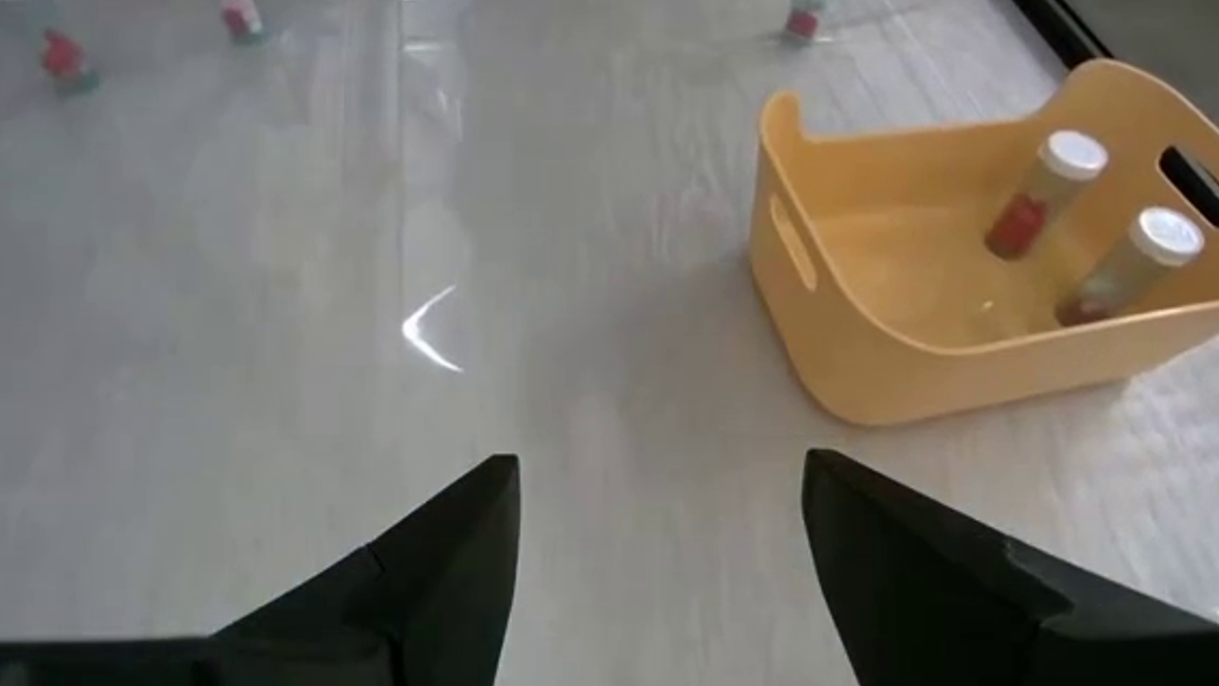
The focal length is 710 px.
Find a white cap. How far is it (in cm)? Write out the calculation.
Location: (1071, 151)
Endpoints: (1045, 141), (1101, 169)
Apparent size = sqrt((1101 - 1045)**2 + (169 - 141)**2) = 63 px
Actual size ~ 2.6 cm
Distance = focal length * actual size / apparent size = 710 * 2.6 / 63 = 29.3 cm
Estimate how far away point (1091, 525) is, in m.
0.28
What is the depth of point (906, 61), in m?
0.45
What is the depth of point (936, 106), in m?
0.43
